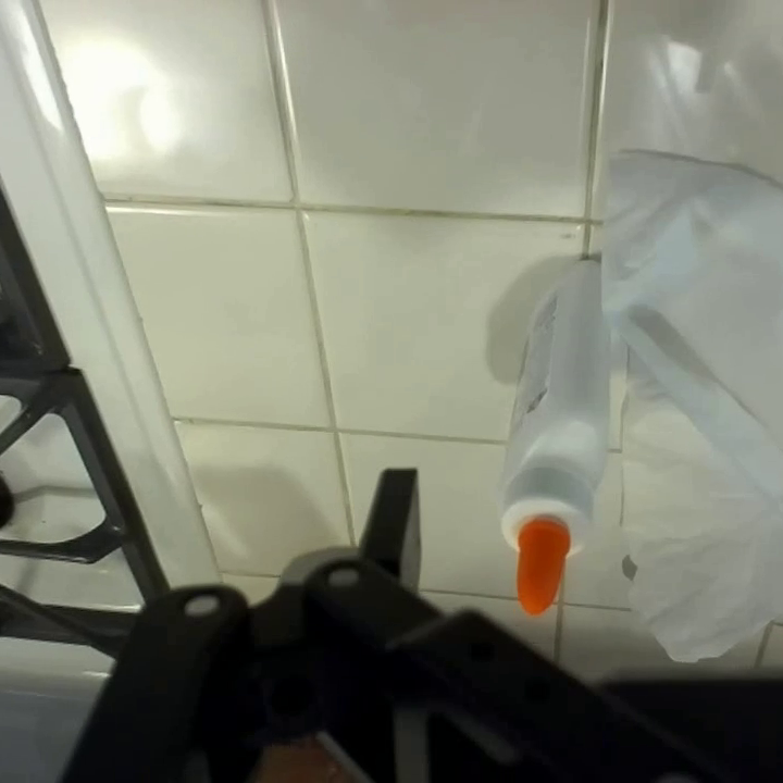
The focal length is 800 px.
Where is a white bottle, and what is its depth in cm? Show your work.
Pixel: (555, 452)
Opposite edges: (511, 429), (607, 443)
Apparent span = √((607 - 511)² + (443 - 429)²) = 97 px
True span ≈ 2.9 cm
Distance from the camera = focal length · true span / apparent span = 800 · 2.9 / 97 = 23.9 cm
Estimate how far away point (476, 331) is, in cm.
33.3
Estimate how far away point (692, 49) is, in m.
0.254
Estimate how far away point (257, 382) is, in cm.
36.8
